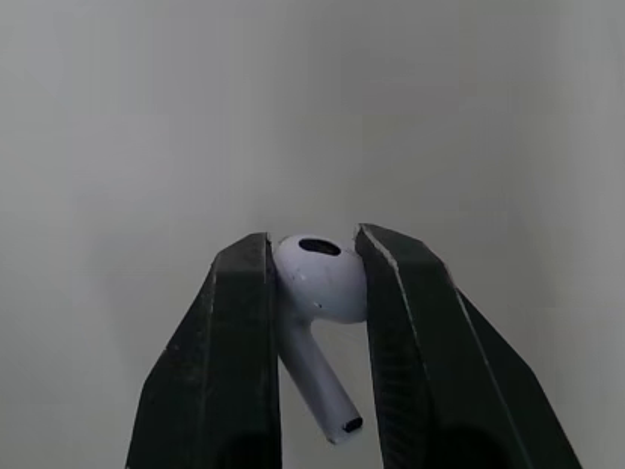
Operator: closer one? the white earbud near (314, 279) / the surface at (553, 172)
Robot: The white earbud near (314, 279) is closer to the camera.
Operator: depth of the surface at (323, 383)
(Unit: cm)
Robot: It's roughly 8.8 centimeters from the lens.
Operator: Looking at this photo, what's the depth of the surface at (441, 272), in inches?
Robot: The surface at (441, 272) sits about 3.1 inches away.
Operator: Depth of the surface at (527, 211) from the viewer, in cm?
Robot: Depth: 12.0 centimeters.
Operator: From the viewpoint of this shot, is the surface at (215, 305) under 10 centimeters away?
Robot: Yes.
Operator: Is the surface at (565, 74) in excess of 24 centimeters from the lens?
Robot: No.
